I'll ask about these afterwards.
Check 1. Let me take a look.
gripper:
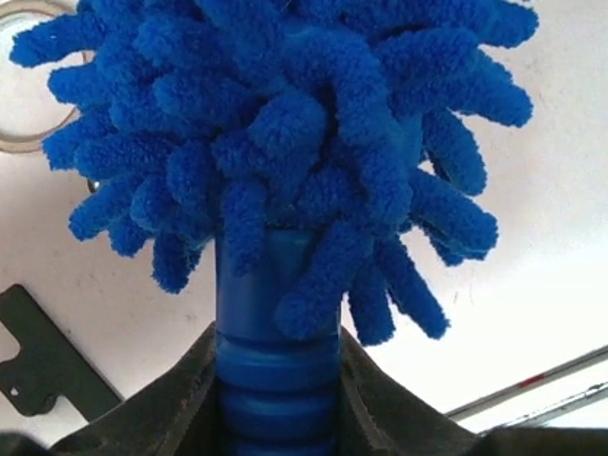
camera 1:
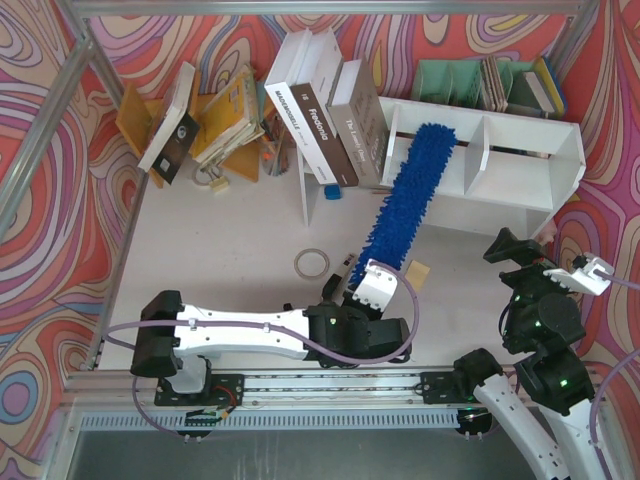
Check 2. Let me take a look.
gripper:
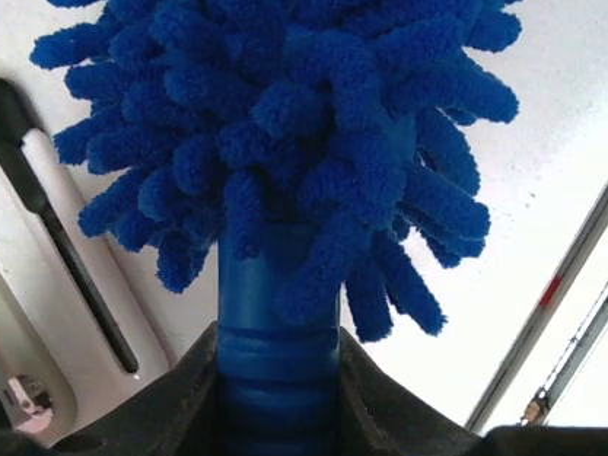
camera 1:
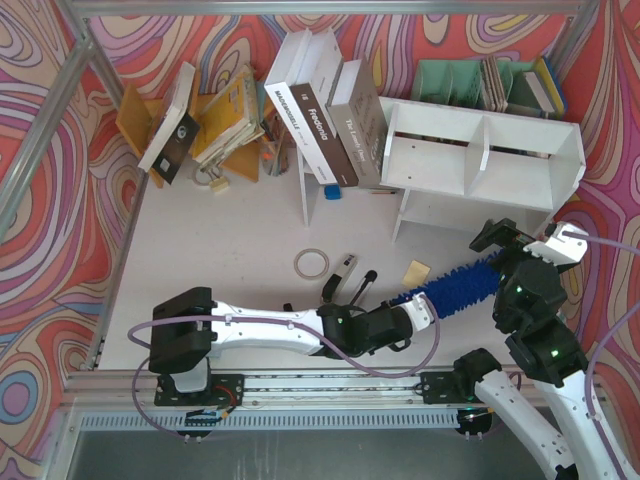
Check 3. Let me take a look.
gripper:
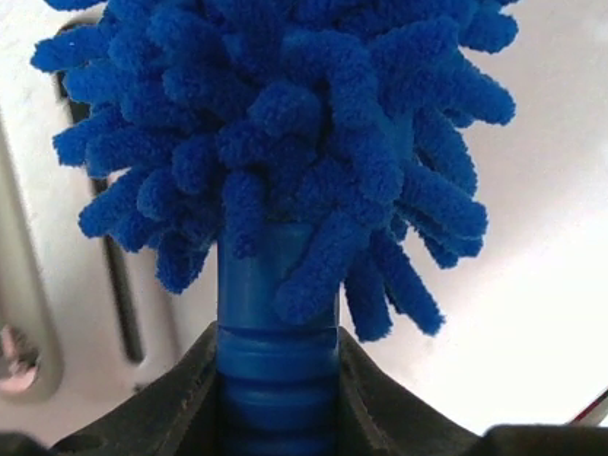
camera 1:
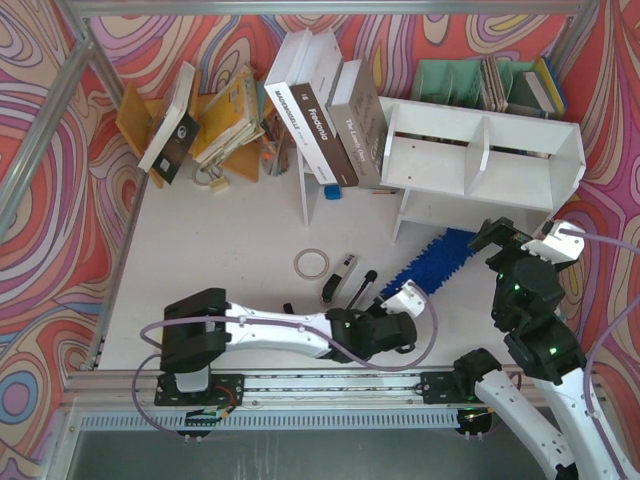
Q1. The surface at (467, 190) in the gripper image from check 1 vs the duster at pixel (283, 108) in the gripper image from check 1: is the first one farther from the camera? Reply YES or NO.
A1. YES

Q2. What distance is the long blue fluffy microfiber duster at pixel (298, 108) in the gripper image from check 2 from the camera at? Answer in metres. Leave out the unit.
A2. 0.095

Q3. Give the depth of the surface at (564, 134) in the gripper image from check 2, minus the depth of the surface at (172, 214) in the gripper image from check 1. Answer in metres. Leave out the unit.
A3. 0.107

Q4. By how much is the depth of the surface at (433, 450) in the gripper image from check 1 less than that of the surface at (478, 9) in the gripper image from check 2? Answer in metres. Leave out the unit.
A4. 0.036

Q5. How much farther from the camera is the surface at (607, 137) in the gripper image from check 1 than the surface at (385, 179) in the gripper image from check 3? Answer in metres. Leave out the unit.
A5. 0.210

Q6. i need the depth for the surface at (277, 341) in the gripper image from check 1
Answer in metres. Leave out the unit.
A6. 0.104

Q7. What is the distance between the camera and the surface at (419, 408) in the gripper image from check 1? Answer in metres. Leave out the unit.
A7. 0.089

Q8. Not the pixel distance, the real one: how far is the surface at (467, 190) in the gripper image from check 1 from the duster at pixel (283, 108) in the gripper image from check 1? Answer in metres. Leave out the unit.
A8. 0.045

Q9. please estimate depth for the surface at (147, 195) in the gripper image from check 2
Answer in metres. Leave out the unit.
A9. 0.101

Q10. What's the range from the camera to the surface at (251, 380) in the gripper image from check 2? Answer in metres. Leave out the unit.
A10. 0.107

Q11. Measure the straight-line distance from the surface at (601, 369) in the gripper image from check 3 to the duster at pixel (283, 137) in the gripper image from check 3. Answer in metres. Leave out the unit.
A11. 0.165

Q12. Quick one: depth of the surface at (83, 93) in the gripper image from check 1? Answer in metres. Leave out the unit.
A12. 0.103

